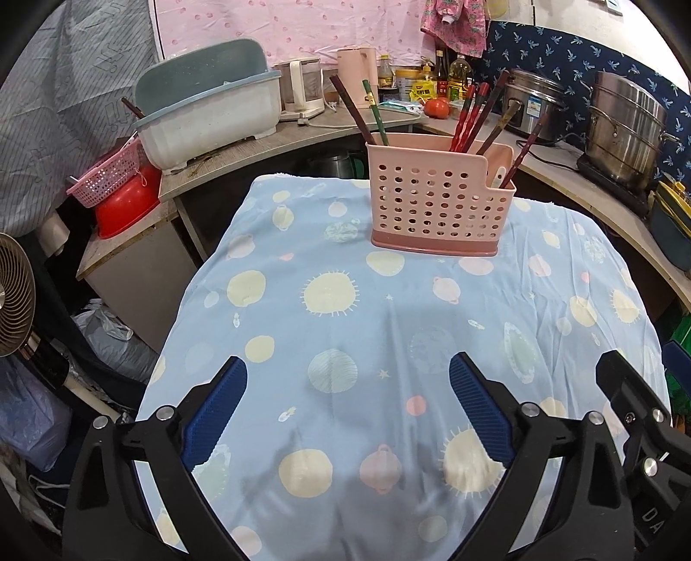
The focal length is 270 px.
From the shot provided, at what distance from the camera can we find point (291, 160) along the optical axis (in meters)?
0.658

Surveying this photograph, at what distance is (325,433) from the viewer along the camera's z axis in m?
0.205

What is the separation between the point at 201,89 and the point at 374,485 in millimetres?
978

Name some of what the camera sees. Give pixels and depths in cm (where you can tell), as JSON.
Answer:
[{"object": "red basin", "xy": [125, 207], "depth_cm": 52.3}, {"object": "pink perforated utensil holder", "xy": [439, 205], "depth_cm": 29.9}, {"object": "pink basket", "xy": [106, 179]}, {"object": "blue cloth", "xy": [346, 328], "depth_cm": 27.8}, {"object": "white-and-teal dish tub", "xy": [207, 112], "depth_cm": 47.8}]

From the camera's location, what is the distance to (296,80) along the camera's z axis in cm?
62.7

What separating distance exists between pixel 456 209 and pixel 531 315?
159 millimetres

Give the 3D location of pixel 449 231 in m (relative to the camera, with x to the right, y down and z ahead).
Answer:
(0.134, -0.063, 0.321)

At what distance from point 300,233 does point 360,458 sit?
312 mm

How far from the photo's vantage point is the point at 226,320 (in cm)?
29.1

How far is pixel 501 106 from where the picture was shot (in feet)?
3.061

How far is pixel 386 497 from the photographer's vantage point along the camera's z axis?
0.524 feet

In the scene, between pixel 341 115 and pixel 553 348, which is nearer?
pixel 553 348

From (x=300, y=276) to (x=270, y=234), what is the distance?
0.107m

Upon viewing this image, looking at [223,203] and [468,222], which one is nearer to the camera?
[468,222]

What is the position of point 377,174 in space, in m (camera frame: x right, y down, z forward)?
(0.037, -0.124, 0.294)

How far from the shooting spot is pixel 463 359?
9.8 cm

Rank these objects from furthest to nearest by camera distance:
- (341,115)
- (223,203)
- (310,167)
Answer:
(310,167) > (341,115) > (223,203)

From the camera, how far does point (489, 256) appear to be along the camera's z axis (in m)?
0.331
